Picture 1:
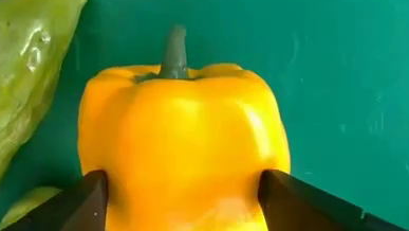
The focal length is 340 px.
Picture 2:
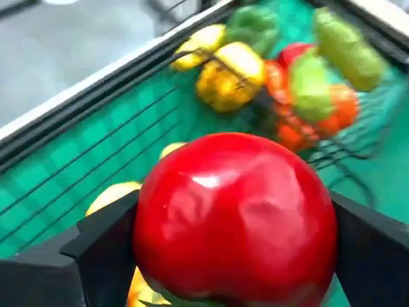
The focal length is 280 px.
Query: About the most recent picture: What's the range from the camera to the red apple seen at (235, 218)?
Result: 7.3 cm
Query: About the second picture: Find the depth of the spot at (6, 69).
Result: 132.6 cm
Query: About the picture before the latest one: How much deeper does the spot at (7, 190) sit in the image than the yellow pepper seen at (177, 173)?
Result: 6.0 cm
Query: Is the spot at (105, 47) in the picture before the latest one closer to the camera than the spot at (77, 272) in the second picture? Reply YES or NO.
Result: NO
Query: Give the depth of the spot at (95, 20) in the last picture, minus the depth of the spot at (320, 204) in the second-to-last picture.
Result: 148.5 cm
